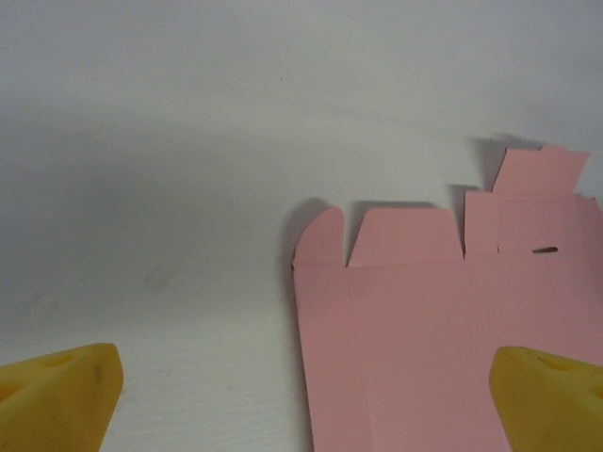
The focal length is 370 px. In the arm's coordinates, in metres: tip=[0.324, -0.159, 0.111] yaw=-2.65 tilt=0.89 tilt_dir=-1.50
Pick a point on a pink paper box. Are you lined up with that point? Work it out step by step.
Pink paper box: at (405, 325)
Spot straight below the gripper: (215, 356)
Offset right in the image ≈ 0.116 m
Offset up in the image ≈ 0.017 m
Image right, in the arm's axes = (cos(yaw), sin(yaw)) = (cos(-2.65), sin(-2.65)) = (-0.882, -0.472)
Image up, in the arm's axes = (-sin(yaw), cos(yaw)) = (0.472, -0.882)
Move = offset right · image right + offset up · image up = 0.116 · (-0.882, -0.472) + 0.017 · (0.472, -0.882) = (-0.094, -0.070) m
New position = tip + move = (0.324, -0.159) + (-0.094, -0.070) = (0.230, -0.229) m
Distance to move = √((-0.094)² + (-0.070)²) = 0.117 m
Lined up (within 0.02 m)? 0.117 ≥ 0.02, so no
